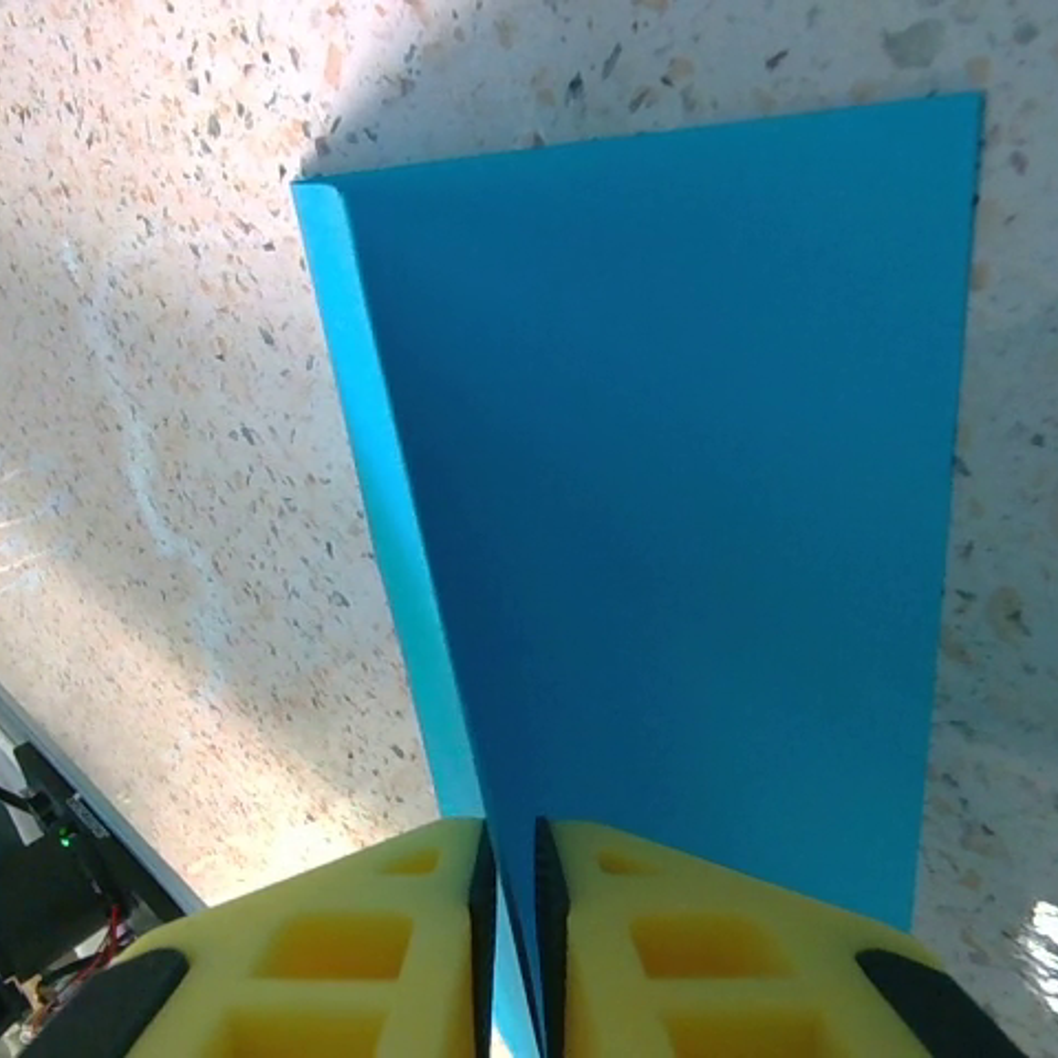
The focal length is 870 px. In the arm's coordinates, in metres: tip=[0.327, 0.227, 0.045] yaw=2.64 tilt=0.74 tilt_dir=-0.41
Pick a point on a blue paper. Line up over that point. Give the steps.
Blue paper: pixel (649, 369)
Spot straight below the gripper: (516, 858)
Gap right in the picture ≈ 0.004 m
Gap up in the picture ≈ 0.051 m
Picture right, in the arm's axes = (cos(yaw), sin(yaw)) = (cos(2.64), sin(2.64)) = (-0.877, 0.481)
Picture up, in the arm's axes = (-sin(yaw), cos(yaw)) = (-0.481, -0.877)
Move = gap right * picture right + gap up * picture up = 0.004 * (-0.877, 0.481) + 0.051 * (-0.481, -0.877) = (-0.028, -0.043) m
Target = tip + move = (0.327, 0.227) + (-0.028, -0.043) = (0.299, 0.184) m
Length of the move = sqrt((-0.028)^2 + (-0.043)^2) = 0.051 m
Lined up before moving (within 0.02 m)? 0.051 >= 0.02, so no
